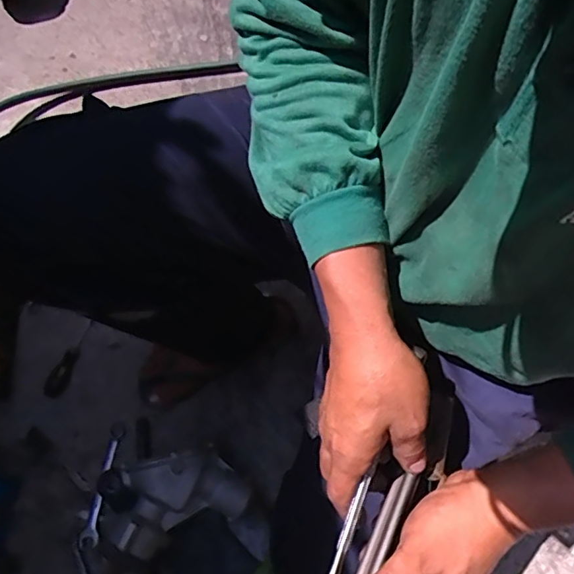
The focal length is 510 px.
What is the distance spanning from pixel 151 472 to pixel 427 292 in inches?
17.08

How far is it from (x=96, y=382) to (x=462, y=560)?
64.6 centimetres

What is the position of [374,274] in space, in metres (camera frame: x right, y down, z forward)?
(0.057, -0.008, 0.334)

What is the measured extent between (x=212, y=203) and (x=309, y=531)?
13.81 inches

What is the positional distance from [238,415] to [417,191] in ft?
1.822

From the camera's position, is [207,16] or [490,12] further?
[207,16]

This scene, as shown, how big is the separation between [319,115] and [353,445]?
217mm

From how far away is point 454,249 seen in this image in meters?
0.307

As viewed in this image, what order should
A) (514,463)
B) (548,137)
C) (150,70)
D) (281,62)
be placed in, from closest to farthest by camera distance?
(548,137), (281,62), (514,463), (150,70)

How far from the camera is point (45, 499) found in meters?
0.719

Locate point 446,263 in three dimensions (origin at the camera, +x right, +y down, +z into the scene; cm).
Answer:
(10.0, -1.5, 31.9)

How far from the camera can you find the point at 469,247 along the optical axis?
29.4cm

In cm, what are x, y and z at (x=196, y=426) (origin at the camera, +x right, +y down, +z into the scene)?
(-13.5, 20.8, 76.1)

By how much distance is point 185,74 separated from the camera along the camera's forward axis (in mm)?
1057

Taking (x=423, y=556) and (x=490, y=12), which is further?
(x=423, y=556)

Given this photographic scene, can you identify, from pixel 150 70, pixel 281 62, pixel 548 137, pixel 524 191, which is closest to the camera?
pixel 548 137

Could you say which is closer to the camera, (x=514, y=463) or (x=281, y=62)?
(x=281, y=62)

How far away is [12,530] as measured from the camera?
67.2 centimetres

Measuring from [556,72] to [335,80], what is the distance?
16.5cm

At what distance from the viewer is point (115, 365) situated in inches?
32.55

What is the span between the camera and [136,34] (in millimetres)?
1154

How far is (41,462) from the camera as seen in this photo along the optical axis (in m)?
0.755

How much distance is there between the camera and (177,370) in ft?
2.493
